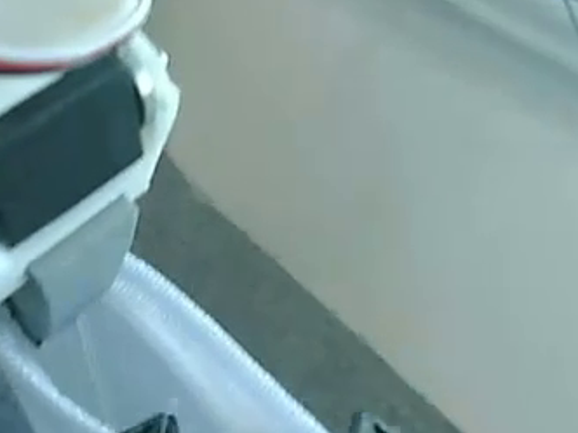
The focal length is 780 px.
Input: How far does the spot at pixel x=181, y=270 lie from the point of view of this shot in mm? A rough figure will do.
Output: 569 mm.
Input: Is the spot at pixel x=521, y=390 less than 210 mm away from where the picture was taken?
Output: No.
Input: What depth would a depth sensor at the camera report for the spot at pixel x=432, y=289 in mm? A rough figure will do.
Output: 534 mm.
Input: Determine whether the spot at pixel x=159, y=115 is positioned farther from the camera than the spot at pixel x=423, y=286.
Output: No.
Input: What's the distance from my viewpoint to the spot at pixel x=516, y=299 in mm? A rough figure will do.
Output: 492 mm.
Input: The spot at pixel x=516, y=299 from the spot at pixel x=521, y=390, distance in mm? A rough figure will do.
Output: 58 mm.
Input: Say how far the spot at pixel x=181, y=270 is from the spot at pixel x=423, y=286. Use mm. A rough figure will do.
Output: 173 mm.
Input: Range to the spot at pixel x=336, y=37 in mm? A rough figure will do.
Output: 566 mm.
